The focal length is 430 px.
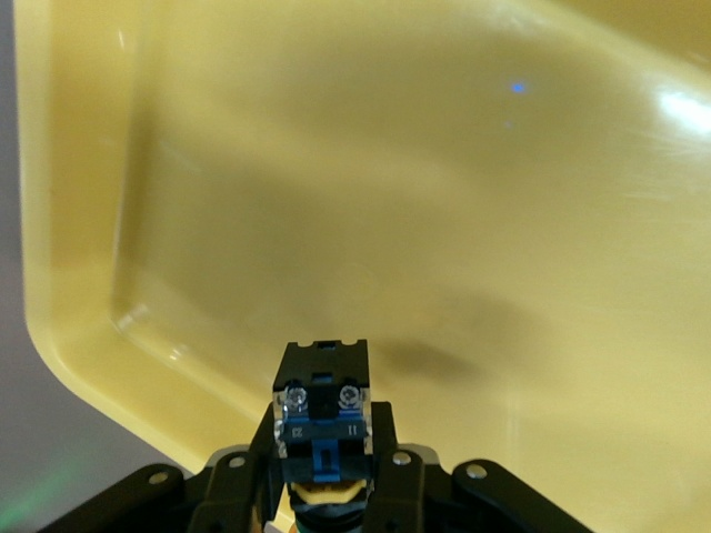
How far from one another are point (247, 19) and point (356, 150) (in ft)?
0.19

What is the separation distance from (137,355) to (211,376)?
0.04m

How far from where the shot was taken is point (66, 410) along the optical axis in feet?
0.98

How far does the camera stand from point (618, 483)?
17.4 centimetres

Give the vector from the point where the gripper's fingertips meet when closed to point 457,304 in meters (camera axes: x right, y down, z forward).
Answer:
(0.049, -0.046, 0.001)

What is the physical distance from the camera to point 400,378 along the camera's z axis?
0.617 ft

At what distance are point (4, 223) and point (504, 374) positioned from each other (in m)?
0.27

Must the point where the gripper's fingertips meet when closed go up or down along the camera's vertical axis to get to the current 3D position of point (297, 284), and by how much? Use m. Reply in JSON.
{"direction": "up", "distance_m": 0.053}

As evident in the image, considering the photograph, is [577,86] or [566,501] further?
[566,501]

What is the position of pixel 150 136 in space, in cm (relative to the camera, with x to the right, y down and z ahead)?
(-8.8, -5.6, 18.0)

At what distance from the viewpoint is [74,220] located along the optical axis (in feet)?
0.64

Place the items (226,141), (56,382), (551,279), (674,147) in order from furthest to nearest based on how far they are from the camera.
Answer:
(56,382) → (226,141) → (551,279) → (674,147)

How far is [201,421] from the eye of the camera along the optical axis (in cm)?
22.4

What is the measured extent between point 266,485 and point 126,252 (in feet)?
0.48

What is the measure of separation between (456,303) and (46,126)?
171 millimetres

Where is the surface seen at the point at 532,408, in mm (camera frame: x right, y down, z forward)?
(70, 57, 173)

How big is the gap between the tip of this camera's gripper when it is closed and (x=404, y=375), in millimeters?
41

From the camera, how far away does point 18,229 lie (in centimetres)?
23.5

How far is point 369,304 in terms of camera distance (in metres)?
0.18

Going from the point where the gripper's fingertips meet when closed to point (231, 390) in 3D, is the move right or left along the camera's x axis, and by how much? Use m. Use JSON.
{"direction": "left", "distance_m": 0.057}

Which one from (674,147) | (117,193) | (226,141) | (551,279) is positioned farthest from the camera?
(117,193)

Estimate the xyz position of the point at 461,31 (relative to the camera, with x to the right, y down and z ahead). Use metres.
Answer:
(0.031, -0.071, 0.127)

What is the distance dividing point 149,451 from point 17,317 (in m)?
0.12

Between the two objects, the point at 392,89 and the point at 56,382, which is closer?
the point at 392,89

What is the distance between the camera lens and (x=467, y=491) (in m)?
0.10

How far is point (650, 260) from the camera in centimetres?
13.6

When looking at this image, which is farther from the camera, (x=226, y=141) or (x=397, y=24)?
(x=226, y=141)
